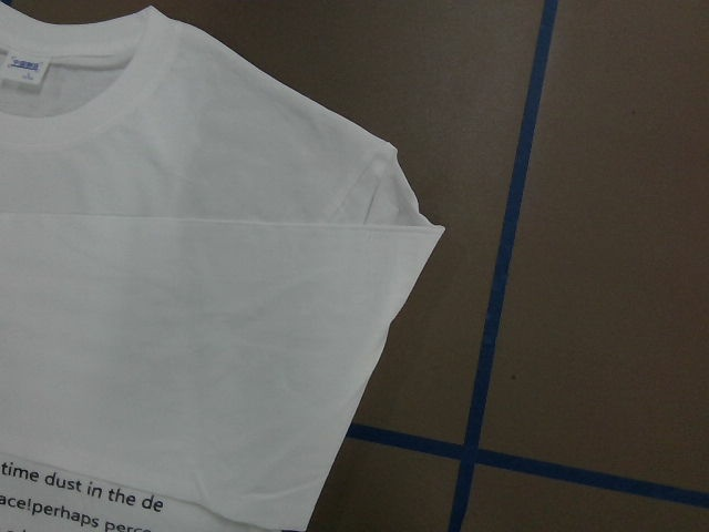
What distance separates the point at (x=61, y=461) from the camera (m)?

~0.338 m.

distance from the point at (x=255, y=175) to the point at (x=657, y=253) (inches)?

~11.5 in.

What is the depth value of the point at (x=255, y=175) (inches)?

~14.4 in.

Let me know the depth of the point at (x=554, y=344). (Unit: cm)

~35.7 cm.

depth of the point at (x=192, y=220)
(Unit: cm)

~36.1 cm.

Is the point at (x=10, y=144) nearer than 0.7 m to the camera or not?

Yes.

